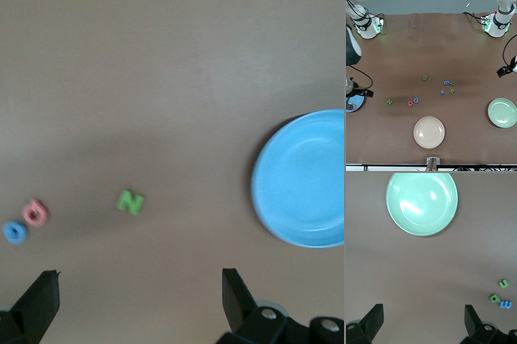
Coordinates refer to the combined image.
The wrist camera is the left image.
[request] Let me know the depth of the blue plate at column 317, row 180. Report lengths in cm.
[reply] The depth is 41.0 centimeters.
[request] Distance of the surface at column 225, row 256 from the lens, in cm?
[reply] 43.7 centimeters or so.
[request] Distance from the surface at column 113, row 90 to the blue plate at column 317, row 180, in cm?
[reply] I get 31.9 centimeters.
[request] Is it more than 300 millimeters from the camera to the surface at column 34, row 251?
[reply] Yep
